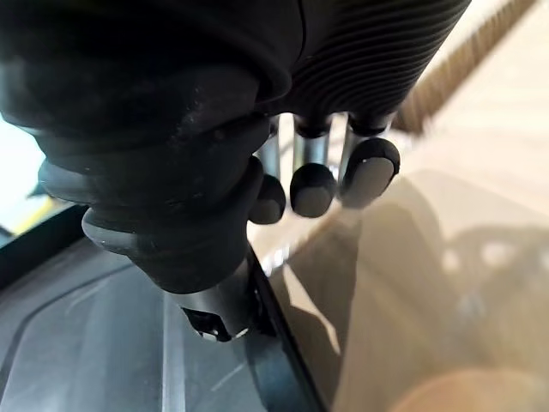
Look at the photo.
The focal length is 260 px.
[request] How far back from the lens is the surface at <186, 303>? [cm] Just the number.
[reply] 8.7
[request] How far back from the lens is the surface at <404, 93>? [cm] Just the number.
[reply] 8.7
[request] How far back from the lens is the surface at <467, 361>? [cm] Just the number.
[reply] 11.3
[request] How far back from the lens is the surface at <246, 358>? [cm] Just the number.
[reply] 12.9
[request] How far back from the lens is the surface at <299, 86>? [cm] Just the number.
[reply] 7.6
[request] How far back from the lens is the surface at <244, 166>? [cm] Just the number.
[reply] 6.9
